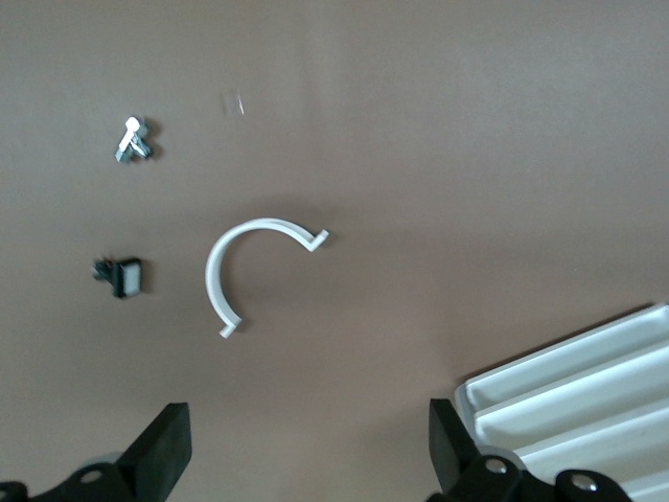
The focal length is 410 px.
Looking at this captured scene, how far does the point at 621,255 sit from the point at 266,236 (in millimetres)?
424

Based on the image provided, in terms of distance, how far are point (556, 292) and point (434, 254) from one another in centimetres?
15.4

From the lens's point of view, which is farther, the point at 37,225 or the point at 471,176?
the point at 37,225

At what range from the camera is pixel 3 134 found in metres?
0.520

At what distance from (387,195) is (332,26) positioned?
0.195 metres

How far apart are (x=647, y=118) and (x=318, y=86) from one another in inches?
14.04

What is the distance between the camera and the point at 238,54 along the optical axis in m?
0.461

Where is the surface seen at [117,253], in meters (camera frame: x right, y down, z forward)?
(-0.298, -0.003, 0.545)

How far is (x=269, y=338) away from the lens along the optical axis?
55.0 centimetres

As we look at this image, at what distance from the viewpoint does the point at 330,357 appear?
0.546m

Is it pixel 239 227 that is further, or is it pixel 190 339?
pixel 190 339

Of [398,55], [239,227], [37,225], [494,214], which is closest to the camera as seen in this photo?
[398,55]

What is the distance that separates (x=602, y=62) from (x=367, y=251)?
32.1 cm

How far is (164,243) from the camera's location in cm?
53.2

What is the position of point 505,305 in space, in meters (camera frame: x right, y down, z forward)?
(0.207, 0.062, 0.499)

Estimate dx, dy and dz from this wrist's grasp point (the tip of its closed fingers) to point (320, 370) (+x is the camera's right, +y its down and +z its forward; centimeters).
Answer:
(-1.3, 9.5, 38.9)

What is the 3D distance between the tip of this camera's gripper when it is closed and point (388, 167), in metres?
0.357

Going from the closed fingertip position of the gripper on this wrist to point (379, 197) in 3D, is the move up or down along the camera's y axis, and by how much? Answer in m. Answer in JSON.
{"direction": "up", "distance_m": 0.132}

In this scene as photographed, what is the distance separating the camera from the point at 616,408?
426 millimetres

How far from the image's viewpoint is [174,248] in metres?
0.533

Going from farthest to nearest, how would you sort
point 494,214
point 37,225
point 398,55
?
point 37,225, point 494,214, point 398,55

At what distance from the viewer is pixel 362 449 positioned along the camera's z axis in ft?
1.897

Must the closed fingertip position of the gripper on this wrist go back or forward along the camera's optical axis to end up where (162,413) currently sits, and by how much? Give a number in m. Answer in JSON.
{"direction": "back", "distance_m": 0.021}

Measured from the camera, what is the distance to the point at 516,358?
51.4 centimetres

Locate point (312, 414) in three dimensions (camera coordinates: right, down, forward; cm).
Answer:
(-3.6, 22.5, 57.3)

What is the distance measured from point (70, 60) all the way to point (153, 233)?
0.745 feet
